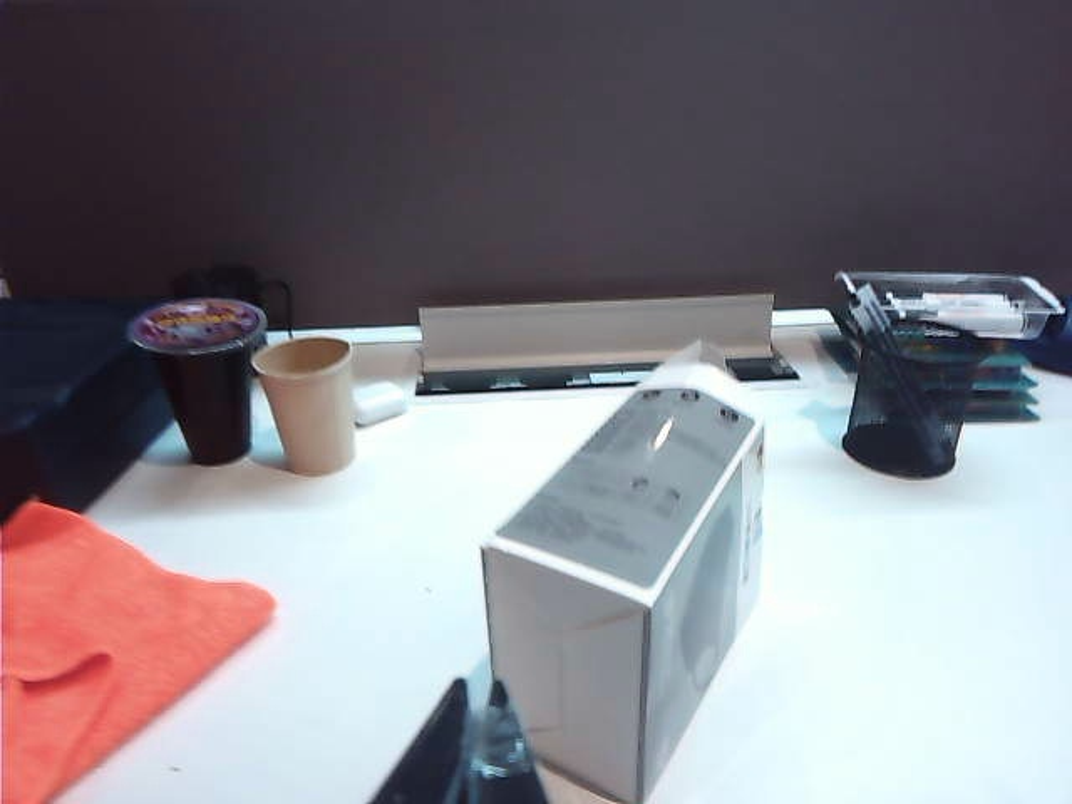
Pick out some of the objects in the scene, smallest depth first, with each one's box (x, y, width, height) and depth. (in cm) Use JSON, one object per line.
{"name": "white box", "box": [482, 362, 280, 440], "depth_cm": 29.5}
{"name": "orange cloth", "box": [0, 502, 275, 302], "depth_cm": 43.1}
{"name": "beige paper cup", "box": [251, 337, 104, 139], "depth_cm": 55.0}
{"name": "black box", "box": [0, 300, 171, 221], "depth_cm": 55.0}
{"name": "black mesh pen holder", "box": [843, 322, 145, 157], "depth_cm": 57.3}
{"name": "clear plastic tray", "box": [834, 271, 230, 69], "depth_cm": 69.8}

